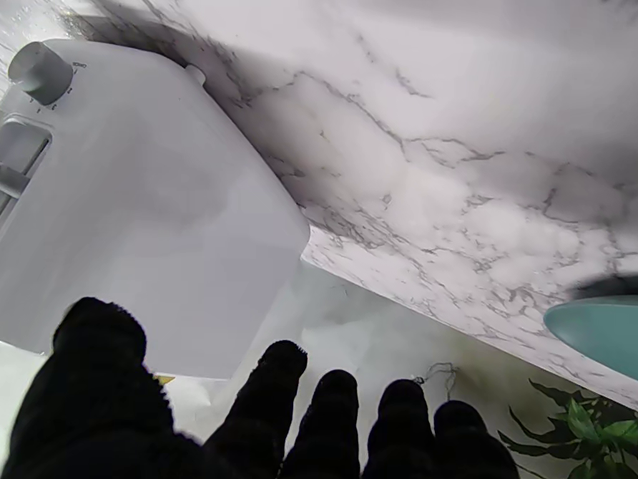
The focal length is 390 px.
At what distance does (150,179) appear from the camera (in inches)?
7.72

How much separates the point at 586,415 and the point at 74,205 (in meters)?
0.918

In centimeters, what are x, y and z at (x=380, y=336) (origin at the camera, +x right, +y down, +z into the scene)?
(13.9, 21.8, 87.3)

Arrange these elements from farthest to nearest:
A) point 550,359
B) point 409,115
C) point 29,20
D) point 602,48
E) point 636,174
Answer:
point 550,359, point 29,20, point 409,115, point 636,174, point 602,48

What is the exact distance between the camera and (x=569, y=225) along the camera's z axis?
7.37 inches

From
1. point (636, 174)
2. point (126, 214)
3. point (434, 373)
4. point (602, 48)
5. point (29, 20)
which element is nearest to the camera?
point (602, 48)

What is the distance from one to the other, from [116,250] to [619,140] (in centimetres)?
20.9

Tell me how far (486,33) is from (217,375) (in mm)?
282

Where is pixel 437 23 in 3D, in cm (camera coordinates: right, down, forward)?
(3.6, -6.5, 12.1)

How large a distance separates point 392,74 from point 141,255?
0.148 m

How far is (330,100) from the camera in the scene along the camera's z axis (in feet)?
0.607

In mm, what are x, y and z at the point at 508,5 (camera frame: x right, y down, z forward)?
(50, -61, 106)

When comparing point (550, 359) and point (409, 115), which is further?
point (550, 359)

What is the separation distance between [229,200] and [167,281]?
0.061m

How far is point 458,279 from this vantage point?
34.6cm

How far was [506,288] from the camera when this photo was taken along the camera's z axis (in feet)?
1.010

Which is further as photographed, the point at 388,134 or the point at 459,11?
the point at 388,134

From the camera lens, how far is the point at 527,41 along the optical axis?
0.371 feet

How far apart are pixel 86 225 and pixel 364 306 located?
0.777m

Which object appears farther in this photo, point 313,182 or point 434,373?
point 434,373

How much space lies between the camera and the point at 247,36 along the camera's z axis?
0.171 m

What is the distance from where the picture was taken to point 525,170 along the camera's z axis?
16.6 centimetres

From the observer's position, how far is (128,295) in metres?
0.201
